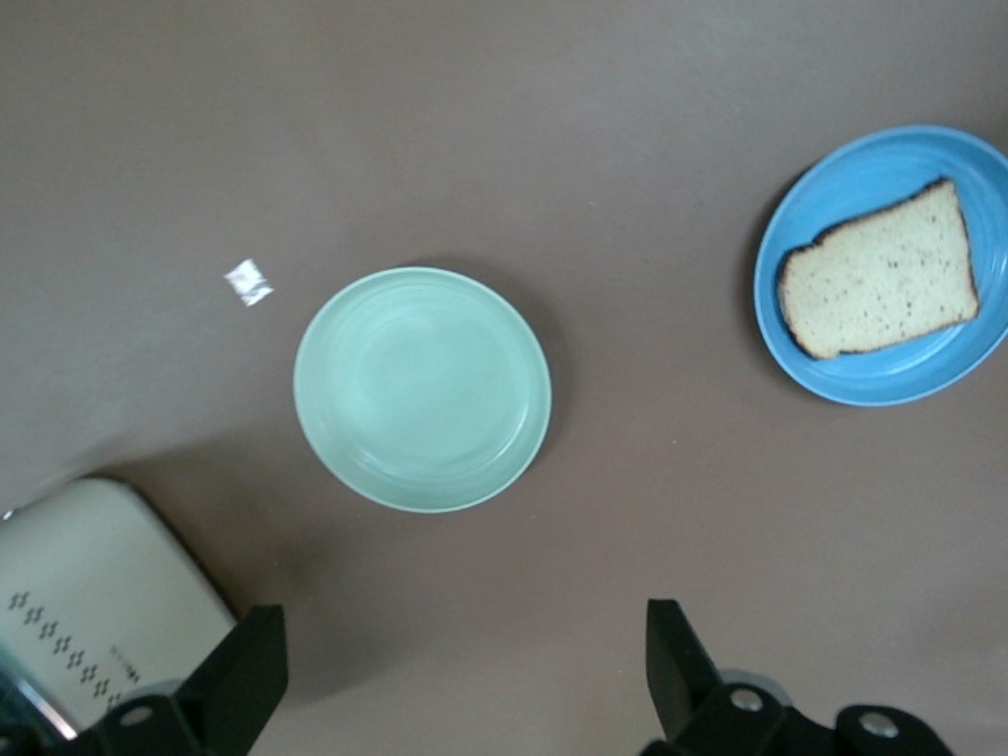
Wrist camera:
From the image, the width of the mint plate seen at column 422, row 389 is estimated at 20.2 cm.
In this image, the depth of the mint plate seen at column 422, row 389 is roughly 49.0 cm.
